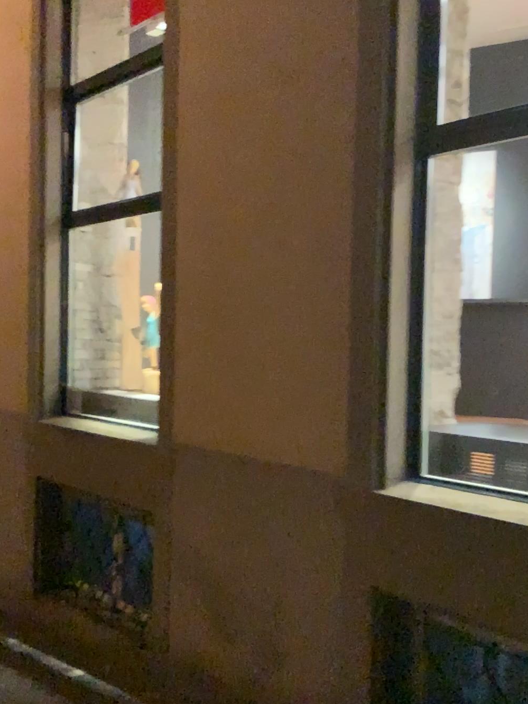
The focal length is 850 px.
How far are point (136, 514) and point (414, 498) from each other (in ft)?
6.91

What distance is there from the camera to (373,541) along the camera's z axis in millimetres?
3315

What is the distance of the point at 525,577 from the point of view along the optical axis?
110 inches

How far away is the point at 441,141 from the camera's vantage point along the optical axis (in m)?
3.31

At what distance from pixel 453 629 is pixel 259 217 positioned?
1.95m

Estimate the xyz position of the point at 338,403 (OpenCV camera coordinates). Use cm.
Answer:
(31, 21, 350)

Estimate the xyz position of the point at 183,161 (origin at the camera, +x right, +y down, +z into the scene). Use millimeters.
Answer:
(-410, -974, 4338)

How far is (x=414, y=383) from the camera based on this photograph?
342 cm

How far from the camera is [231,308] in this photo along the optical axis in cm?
405

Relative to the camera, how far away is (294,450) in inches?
146

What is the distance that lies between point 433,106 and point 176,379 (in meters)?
1.88

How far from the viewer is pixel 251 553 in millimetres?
3927

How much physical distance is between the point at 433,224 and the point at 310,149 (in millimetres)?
613

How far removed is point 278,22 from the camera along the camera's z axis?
12.4 feet

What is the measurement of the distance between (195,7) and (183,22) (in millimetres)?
109

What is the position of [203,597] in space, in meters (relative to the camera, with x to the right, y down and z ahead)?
(-0.30, 1.23, 4.22)

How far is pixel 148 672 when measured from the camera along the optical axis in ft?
14.6
